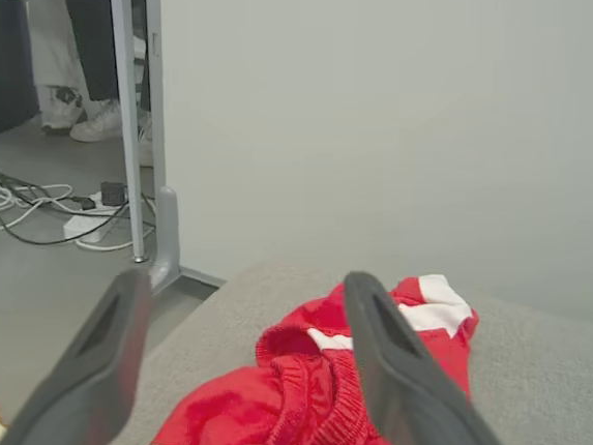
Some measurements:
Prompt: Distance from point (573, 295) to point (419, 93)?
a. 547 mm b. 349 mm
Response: b

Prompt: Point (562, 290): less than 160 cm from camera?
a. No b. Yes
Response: b

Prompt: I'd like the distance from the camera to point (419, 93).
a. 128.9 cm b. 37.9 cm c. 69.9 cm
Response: c

